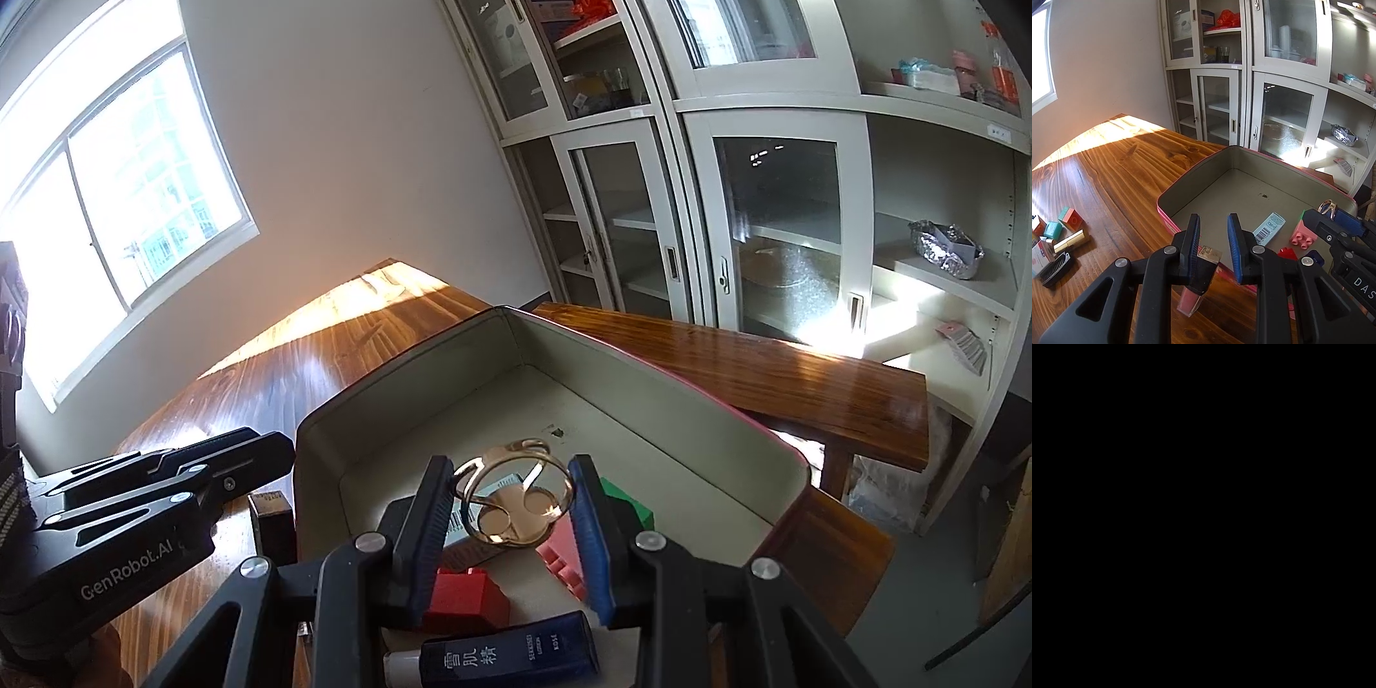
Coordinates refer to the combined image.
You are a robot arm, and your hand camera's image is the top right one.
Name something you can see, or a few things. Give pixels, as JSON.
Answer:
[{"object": "dark-capped pink lip-gloss tube", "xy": [1200, 278]}]

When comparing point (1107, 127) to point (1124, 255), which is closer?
point (1124, 255)

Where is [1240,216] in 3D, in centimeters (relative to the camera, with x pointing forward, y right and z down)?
(23.4, 5.5, 6.7)

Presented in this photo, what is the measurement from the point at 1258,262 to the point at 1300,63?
2.904ft

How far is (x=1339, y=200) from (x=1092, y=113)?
4.654ft

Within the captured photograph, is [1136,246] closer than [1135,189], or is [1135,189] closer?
[1136,246]

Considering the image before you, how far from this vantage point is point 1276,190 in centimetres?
26.6

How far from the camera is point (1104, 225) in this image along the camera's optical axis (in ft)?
0.771

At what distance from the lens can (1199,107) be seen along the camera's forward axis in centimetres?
126.4

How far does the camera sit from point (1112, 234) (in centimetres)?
22.1

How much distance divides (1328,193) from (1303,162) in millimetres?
794

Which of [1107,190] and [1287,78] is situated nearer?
[1107,190]

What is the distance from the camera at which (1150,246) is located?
0.205m

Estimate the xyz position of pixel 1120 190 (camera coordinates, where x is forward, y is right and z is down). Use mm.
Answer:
(298, -168, 36)

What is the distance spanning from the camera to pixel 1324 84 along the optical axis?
532mm

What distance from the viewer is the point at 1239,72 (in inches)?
33.28

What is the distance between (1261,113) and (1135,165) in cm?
82.5

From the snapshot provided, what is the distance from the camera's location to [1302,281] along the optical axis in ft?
0.165
